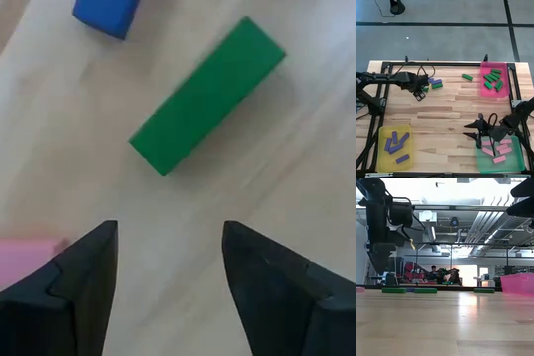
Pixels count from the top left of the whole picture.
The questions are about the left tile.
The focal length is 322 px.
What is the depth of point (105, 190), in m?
0.181
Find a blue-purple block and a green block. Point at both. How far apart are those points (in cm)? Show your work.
Blue-purple block: at (108, 15), depth ≈ 15.1 cm
Green block: at (207, 95), depth ≈ 14.6 cm
Difference across the image ≈ 6.0 cm
Depth difference = 15.1 − 14.6 = 0.5 cm
Straight-line distance = √(difference across the image² + depth difference²) = √(6.0² + 0.5²) = 6.0 cm
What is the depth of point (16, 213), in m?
0.197
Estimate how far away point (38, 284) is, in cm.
6.3
